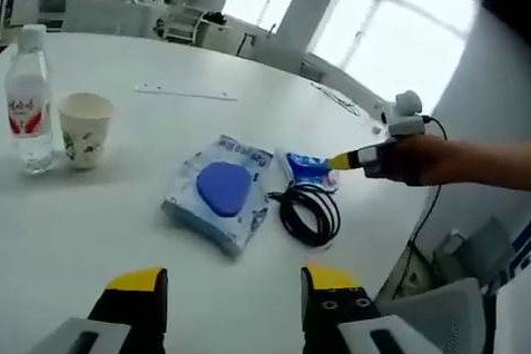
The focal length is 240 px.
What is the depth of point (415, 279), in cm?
144.7
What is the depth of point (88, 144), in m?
0.236
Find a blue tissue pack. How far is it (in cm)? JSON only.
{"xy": [217, 194], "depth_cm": 30.5}
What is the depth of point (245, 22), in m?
3.472
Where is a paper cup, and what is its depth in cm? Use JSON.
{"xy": [88, 133], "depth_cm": 22.6}
